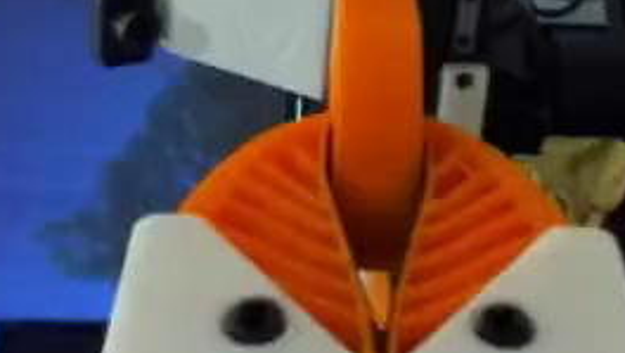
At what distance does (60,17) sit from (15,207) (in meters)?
0.693

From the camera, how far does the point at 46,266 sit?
8.624 ft

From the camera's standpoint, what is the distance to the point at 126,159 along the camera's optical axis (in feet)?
9.097

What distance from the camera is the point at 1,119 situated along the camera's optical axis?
281.1 centimetres

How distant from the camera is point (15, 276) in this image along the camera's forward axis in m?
2.616

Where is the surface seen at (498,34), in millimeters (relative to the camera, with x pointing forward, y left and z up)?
(397, -87, 67)

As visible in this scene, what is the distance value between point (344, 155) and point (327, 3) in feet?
0.761

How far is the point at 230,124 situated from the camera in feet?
9.315

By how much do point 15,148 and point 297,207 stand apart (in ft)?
9.153

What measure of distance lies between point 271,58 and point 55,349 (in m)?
1.850

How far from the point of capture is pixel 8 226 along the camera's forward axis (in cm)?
267.3

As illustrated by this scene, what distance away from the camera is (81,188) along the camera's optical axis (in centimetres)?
272.9

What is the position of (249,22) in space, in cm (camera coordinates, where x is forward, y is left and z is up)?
(39.1, 2.8, 7.0)

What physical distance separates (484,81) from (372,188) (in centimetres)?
22.7

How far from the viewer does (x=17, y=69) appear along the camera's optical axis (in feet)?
9.462

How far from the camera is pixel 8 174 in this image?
8.984ft

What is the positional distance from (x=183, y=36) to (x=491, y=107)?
165mm

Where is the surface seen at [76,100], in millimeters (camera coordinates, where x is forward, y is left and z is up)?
(2851, 764, 251)
